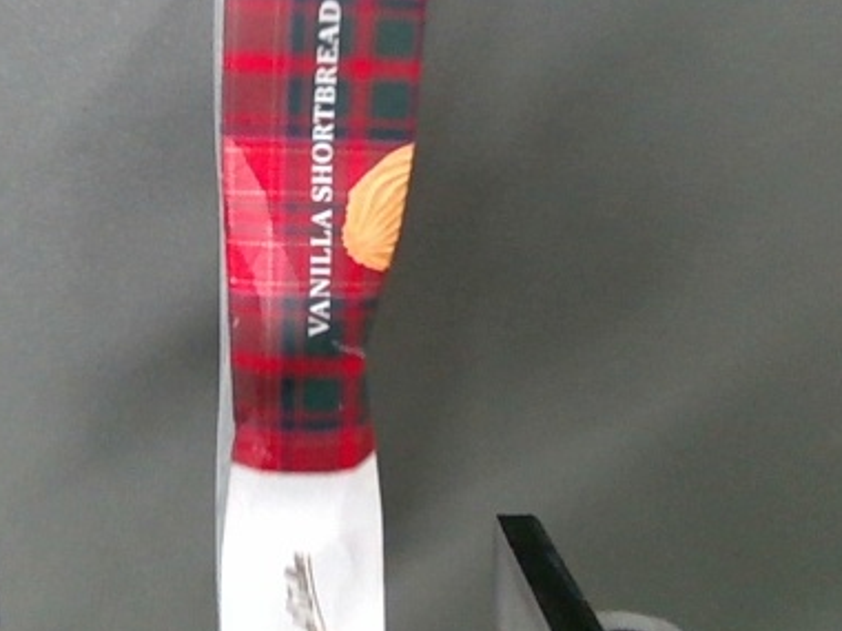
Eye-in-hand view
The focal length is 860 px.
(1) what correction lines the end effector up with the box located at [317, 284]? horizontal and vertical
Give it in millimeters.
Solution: 16 mm right; 41 mm up
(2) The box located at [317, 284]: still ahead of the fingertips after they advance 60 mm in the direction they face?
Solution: no
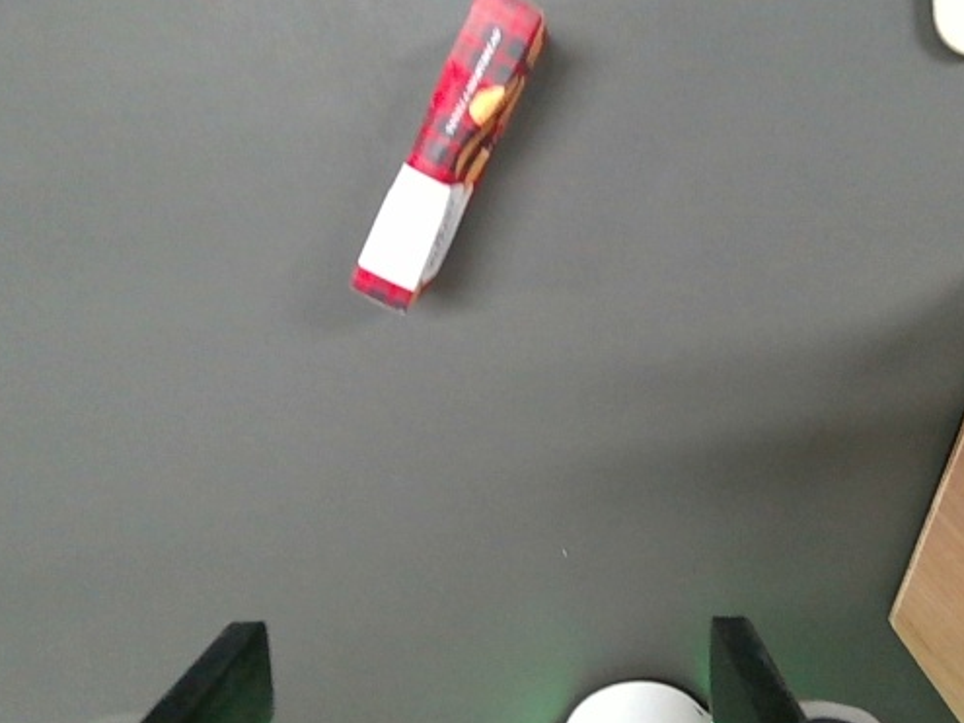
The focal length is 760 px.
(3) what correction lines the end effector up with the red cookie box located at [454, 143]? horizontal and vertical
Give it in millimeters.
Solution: 40 mm left; 149 mm up
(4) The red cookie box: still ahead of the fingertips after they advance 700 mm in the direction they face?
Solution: no
